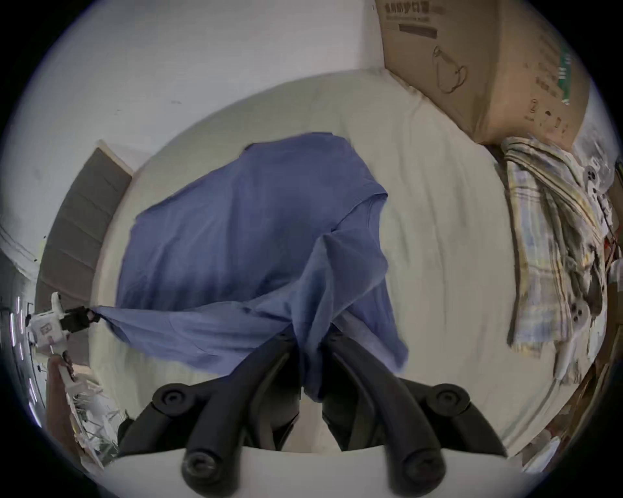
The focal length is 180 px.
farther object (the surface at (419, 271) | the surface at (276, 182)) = the surface at (276, 182)
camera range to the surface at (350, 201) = 23.1 centimetres
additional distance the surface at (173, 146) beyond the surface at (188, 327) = 38.2 centimetres
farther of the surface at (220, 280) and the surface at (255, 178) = the surface at (255, 178)
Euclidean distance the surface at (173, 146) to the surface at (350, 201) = 85.2 centimetres
